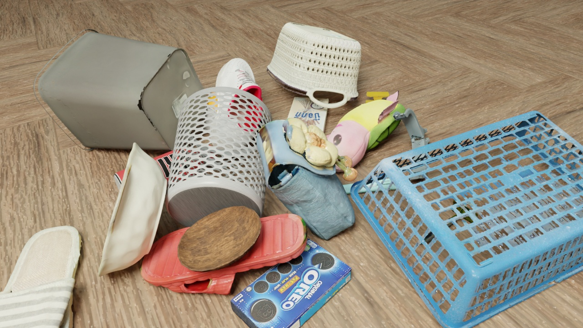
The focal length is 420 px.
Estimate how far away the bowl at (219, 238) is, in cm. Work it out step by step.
Edges: (179, 259), (260, 219)
Physical span parallel to the image plane ≈ 11.8 cm
Span in pixels = √((260 − 179)² + (259 − 219)²) = 90 px
Depth = focal length × physical span ÷ span in pixels = 420 × 11.8 ÷ 90 = 55.1 cm
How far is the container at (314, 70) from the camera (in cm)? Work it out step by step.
Edges: (269, 64), (358, 96)
Physical span parallel to the image plane ≈ 21.7 cm
Span in pixels = √((358 − 269)² + (96 − 64)²) = 95 px
Depth = focal length × physical span ÷ span in pixels = 420 × 21.7 ÷ 95 = 95.9 cm
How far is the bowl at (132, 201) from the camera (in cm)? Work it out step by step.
Edges: (136, 143), (98, 276)
Physical span parallel to the image plane ≈ 19.7 cm
Span in pixels = √((136 − 98)² + (276 − 143)²) = 138 px
Depth = focal length × physical span ÷ span in pixels = 420 × 19.7 ÷ 138 = 60.0 cm
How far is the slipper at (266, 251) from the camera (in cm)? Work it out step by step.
Edges: (140, 270), (305, 247)
Physical span parallel to the image plane ≈ 23.2 cm
Span in pixels = √((305 − 140)² + (270 − 247)²) = 167 px
Depth = focal length × physical span ÷ span in pixels = 420 × 23.2 ÷ 167 = 58.3 cm
